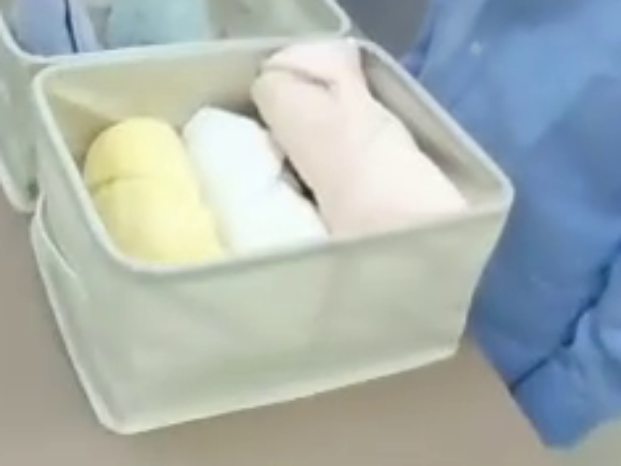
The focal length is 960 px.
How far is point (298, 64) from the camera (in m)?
0.700
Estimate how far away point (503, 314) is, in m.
0.836
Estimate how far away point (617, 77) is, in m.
0.673
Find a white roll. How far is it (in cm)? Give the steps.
Position in the image: (248, 177)
Edge pixels: (208, 202), (281, 165)
Size in the image = √((281 − 208)² + (202 − 165)²) = 82 px
Physical size ≈ 6.0 cm
Distance = focal length × physical size ÷ size in the image = 960 × 6.0 ÷ 82 = 70.2 cm
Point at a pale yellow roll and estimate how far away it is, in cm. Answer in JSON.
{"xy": [151, 188], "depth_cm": 67.1}
